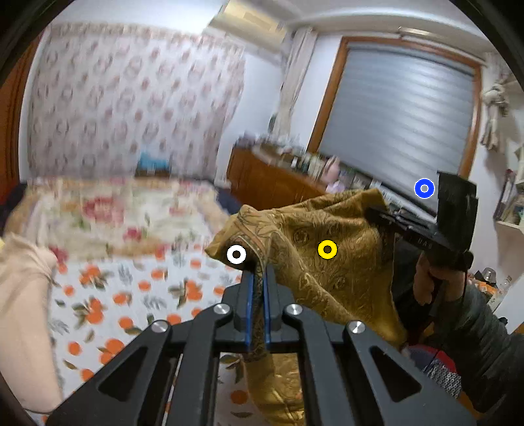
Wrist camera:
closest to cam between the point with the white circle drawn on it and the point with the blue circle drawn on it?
point with the white circle drawn on it
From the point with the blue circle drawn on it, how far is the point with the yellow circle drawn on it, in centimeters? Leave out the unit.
156.0
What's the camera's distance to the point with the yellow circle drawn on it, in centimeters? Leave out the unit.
20.0
